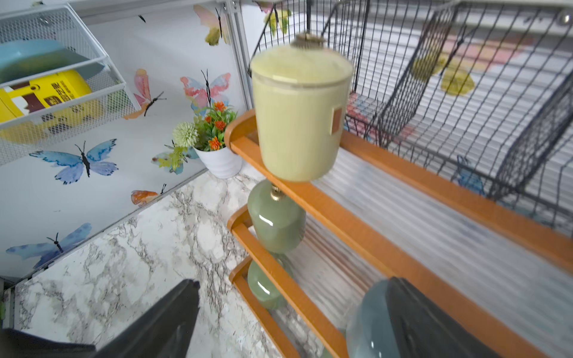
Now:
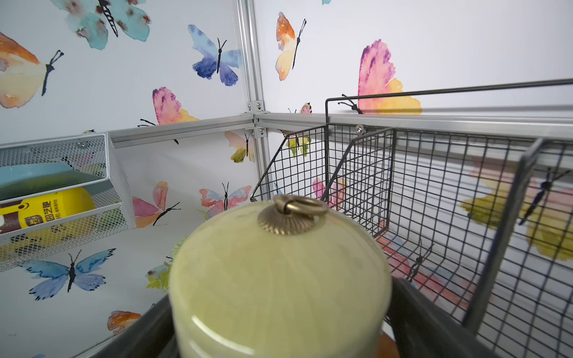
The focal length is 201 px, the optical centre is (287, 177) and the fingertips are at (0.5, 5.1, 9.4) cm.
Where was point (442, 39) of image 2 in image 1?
out of view
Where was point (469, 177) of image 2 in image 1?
[415, 38]
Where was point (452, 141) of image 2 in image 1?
[409, 5]
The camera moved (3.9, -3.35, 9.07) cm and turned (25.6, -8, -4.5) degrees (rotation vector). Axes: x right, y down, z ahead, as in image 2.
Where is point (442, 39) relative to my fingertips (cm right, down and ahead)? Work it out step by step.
In image 1: out of view, so can't triangulate
Estimated depth ≈ 20.6 cm
Right of the camera ≈ 15.9 cm
Down from the camera ≈ -13.3 cm
From the fingertips = (right, down, depth) - fingertips = (15.9, -13.3, 20.6) - (0.5, 5.1, 9.4) = (15.4, -18.4, 11.2) cm
Is that point where the fingertips would close? no
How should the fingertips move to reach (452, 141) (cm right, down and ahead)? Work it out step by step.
In image 1: (409, 5)
Lens distortion: small, but non-square pixels can throw off triangulation
Estimated depth ≈ 20.5 cm
Right of the camera ≈ 16.8 cm
Down from the camera ≈ -3.4 cm
From the fingertips = (right, down, depth) - fingertips = (16.8, -3.4, 20.5) - (0.5, 5.1, 9.4) = (16.3, -8.5, 11.1) cm
Is that point where the fingertips would close? no
